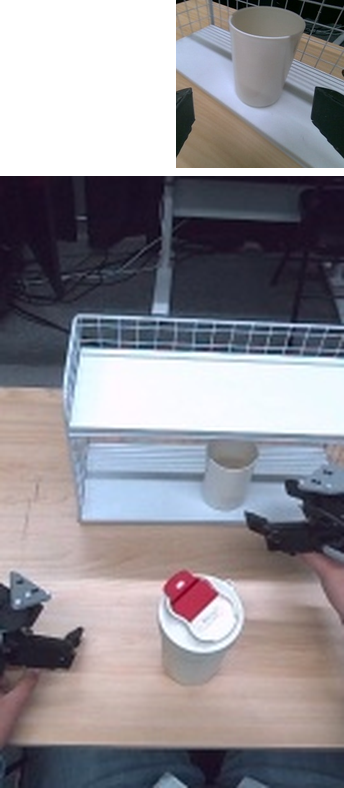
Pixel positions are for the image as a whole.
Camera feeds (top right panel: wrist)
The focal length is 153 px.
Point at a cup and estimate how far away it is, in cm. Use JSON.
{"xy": [265, 52], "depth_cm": 13.4}
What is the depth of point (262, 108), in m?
0.197
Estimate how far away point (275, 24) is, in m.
0.175
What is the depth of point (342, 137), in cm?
7.0
